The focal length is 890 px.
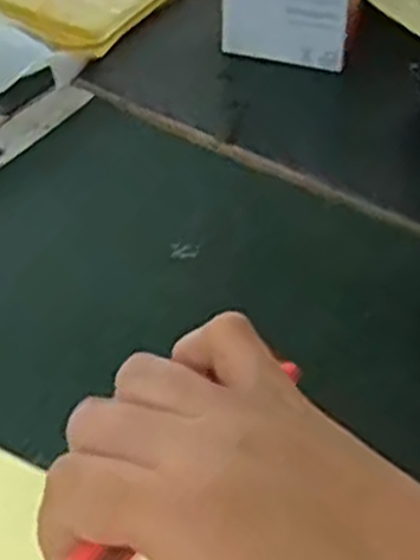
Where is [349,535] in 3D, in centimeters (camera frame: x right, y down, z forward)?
(3.8, 6.9, 25.6)

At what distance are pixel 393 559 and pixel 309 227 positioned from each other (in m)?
0.283

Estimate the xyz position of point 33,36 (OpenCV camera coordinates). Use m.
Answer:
(-0.140, -0.194, 0.690)

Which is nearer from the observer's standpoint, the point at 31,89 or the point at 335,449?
the point at 335,449

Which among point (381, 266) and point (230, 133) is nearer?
point (381, 266)

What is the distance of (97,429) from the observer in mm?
280

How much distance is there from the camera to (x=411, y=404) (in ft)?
1.666

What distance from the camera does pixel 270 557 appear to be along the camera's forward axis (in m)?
0.245

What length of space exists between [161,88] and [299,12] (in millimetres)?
129

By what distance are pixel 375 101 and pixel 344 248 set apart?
18.7 cm

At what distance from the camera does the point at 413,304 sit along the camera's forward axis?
488mm

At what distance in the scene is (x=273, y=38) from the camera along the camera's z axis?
26.89 inches

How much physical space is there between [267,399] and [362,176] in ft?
1.258

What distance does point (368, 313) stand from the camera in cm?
50.5

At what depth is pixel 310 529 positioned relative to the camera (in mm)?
252

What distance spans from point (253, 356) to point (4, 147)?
0.387 metres

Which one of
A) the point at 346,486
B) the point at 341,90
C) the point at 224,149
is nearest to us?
the point at 346,486

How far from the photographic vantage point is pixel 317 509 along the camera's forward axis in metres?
0.260

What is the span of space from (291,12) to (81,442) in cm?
46.4

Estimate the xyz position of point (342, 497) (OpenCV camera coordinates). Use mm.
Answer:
(38, 62, 269)

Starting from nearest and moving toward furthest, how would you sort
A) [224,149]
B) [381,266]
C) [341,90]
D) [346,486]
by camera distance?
1. [346,486]
2. [381,266]
3. [224,149]
4. [341,90]

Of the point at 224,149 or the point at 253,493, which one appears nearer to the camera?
the point at 253,493

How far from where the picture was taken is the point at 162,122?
64.3 centimetres
